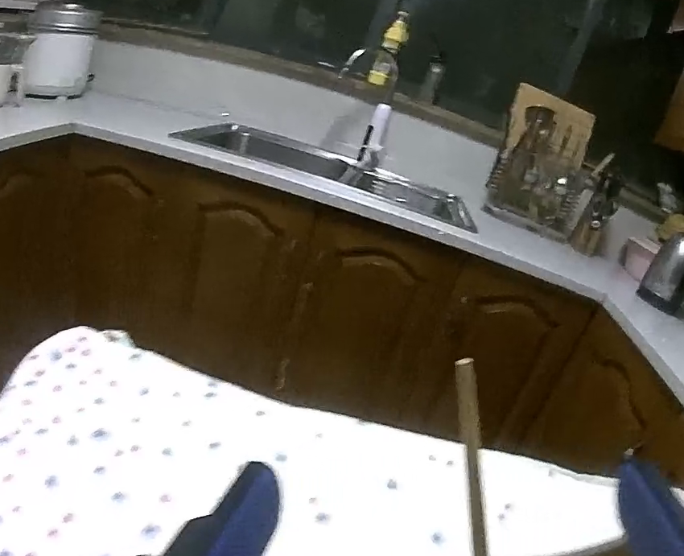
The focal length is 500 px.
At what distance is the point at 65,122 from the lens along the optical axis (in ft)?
3.567

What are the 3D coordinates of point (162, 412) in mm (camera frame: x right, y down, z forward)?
(-161, 111, 404)

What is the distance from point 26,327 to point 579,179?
66.55 inches

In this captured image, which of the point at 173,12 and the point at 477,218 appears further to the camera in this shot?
the point at 173,12

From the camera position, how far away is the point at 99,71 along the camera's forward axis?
1622 mm

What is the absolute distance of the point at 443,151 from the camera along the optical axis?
5.238 ft

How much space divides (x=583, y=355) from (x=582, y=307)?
0.400 feet

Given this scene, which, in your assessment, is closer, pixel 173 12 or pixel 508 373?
pixel 508 373

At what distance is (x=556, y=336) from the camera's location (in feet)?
3.854

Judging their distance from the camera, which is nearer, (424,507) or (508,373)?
(424,507)

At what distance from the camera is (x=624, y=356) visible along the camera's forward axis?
3.083 feet

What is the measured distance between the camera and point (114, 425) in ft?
1.223

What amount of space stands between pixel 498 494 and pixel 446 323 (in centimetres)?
80.1

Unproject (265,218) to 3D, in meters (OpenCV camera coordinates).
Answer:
(-0.181, -0.140, 1.155)

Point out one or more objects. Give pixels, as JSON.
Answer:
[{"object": "white counter", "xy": [120, 121]}, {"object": "steel sink", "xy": [321, 169]}]

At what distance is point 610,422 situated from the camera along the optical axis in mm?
903

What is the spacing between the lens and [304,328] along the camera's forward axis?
48.91 inches

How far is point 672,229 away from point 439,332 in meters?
0.926
